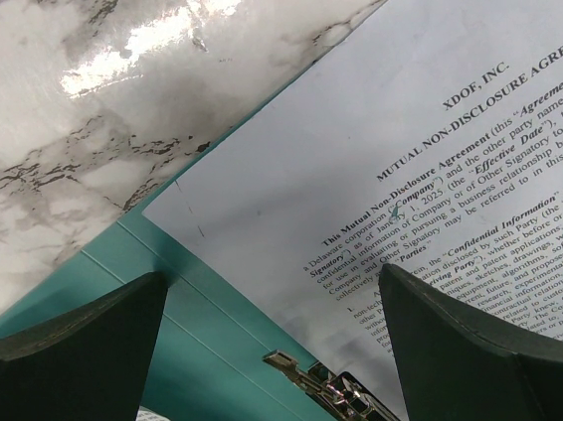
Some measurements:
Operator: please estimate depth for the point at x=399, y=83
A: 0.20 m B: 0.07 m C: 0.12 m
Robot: C
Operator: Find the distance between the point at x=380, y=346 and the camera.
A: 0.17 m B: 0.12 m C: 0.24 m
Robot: A
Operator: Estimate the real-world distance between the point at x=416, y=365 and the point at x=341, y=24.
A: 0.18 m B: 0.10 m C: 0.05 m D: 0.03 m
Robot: B
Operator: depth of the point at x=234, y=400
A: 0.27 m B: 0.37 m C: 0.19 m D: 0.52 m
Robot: C
